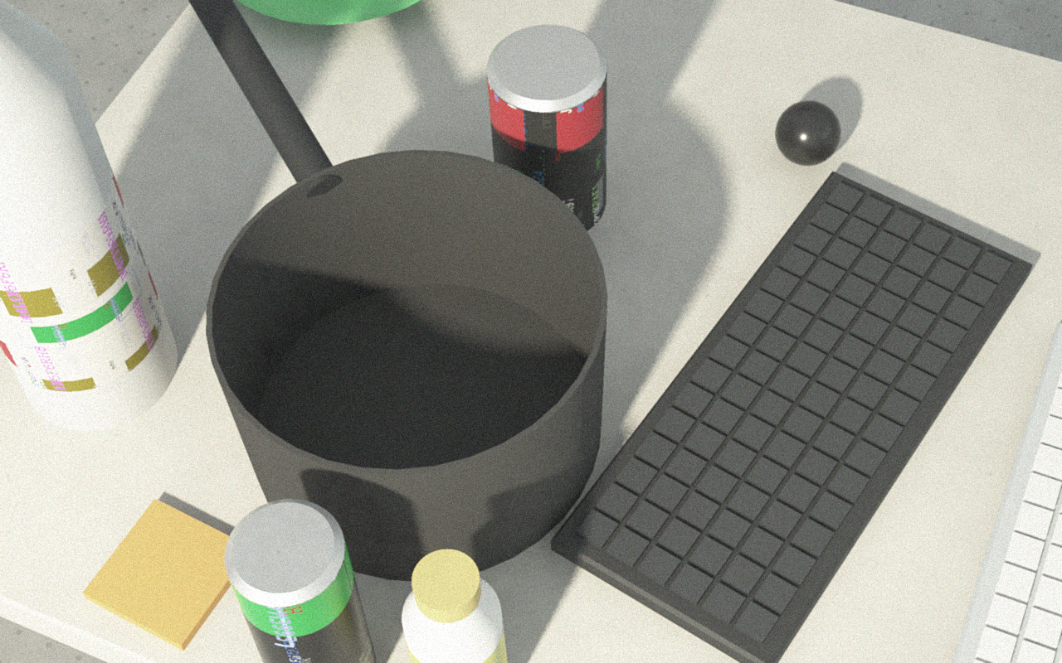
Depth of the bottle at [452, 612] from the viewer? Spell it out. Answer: Twenty-nine inches.
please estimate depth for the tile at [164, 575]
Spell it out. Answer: Thirty-four inches.
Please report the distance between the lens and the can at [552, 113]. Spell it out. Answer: Thirty-five inches.
